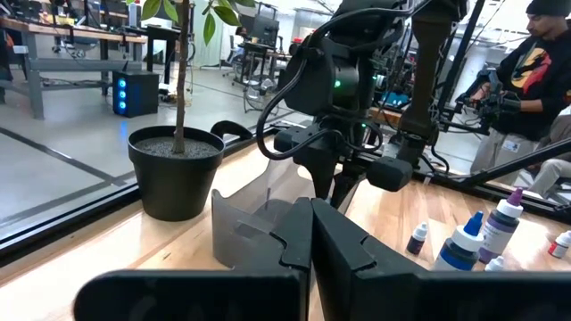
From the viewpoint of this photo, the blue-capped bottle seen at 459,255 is 305 millimetres away.
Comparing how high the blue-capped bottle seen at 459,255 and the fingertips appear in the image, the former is lower.
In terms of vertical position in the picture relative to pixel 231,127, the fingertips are further down.
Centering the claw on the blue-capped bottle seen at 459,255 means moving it 171 millimetres to the right and 140 millimetres down.
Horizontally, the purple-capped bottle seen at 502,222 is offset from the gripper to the right.
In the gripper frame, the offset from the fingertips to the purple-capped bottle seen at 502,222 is 295 millimetres to the right, 162 millimetres down and 259 millimetres forward.
